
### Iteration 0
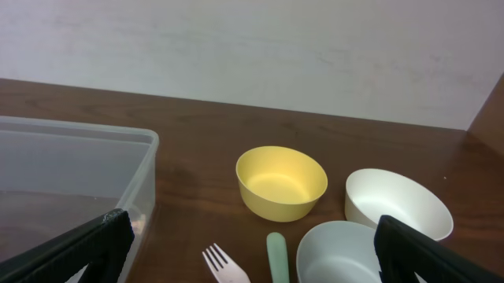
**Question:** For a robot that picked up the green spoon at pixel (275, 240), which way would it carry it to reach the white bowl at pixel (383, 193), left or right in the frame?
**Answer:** right


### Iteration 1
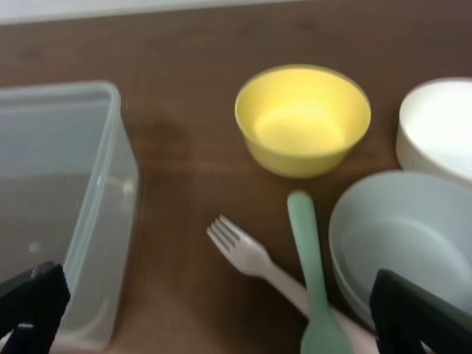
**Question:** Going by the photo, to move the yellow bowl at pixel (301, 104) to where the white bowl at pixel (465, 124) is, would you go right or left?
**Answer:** right

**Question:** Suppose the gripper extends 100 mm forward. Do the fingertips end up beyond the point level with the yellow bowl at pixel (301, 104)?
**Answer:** no

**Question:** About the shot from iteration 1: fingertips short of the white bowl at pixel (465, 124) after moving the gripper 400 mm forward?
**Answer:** no

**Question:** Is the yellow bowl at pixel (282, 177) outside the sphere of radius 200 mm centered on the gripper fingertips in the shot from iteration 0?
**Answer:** yes

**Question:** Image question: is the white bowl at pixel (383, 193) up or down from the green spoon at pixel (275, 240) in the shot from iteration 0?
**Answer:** up

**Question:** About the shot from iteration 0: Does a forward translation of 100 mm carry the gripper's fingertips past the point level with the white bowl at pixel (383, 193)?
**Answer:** no

